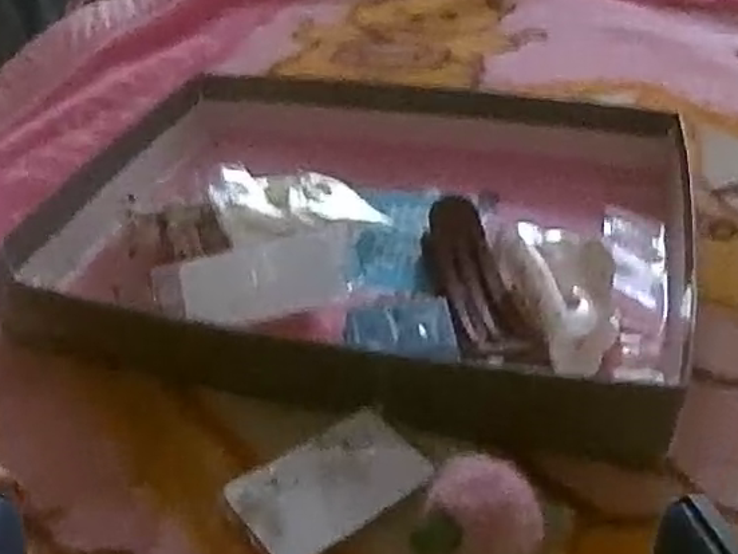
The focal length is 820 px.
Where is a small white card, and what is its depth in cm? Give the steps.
Position in the image: (343, 479)
Opposite edges: (250, 534), (403, 440)
Size in the image = √((403 - 250)² + (534 - 440)²) = 180 px
Physical size ≈ 6.2 cm
Depth = focal length · physical size / size in the image = 820 · 6.2 / 180 = 28.2 cm
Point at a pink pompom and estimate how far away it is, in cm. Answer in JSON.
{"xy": [477, 491], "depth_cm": 23.8}
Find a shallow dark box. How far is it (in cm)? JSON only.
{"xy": [498, 407], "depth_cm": 28.6}
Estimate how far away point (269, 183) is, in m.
0.403
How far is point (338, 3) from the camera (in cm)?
71.7
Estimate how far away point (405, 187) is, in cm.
44.6
